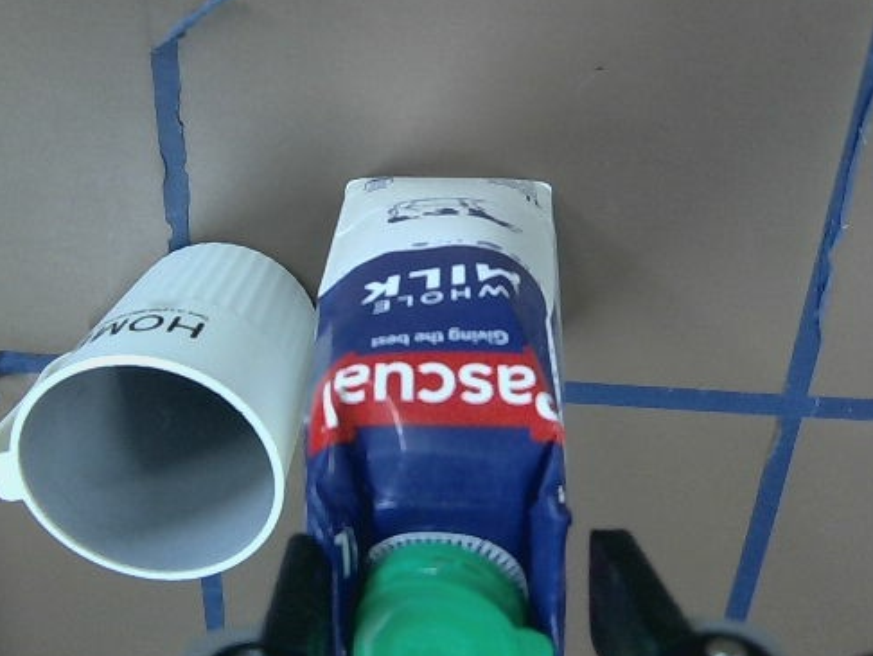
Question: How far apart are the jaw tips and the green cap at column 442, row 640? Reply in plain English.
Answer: From the end effector fingertips to the green cap at column 442, row 640 it is 0.026 meters.

